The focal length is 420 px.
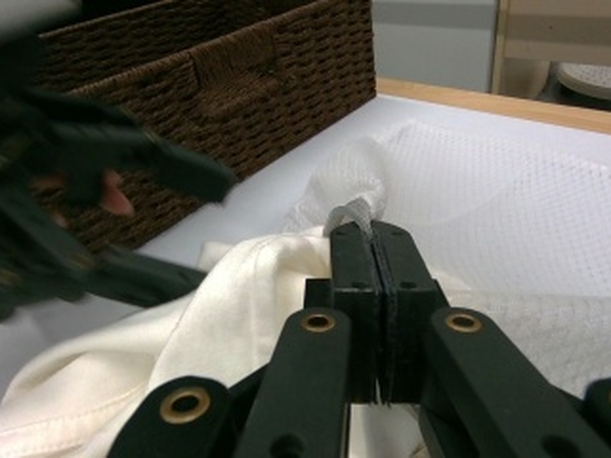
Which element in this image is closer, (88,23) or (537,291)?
(537,291)

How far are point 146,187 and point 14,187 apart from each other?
15.2 centimetres

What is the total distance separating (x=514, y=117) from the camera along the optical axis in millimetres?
392

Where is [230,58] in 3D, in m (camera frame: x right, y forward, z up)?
(-0.058, 0.328, 0.134)

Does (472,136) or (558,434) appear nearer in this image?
(558,434)

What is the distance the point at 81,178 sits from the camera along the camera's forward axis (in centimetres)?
19.9

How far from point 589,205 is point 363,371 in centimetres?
27.3

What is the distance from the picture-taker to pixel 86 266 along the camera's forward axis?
0.16m

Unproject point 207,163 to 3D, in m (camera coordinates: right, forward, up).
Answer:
(-0.050, 0.218, 0.034)

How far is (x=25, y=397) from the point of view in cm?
19.8

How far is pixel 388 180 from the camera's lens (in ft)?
1.12

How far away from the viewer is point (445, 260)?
25.7 centimetres

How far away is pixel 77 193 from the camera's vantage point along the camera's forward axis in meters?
0.20

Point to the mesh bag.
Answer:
(558, 201)

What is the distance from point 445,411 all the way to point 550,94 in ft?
6.53

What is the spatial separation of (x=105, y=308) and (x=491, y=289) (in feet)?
0.80

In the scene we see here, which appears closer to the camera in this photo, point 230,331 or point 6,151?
point 230,331

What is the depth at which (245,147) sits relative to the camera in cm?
36.9
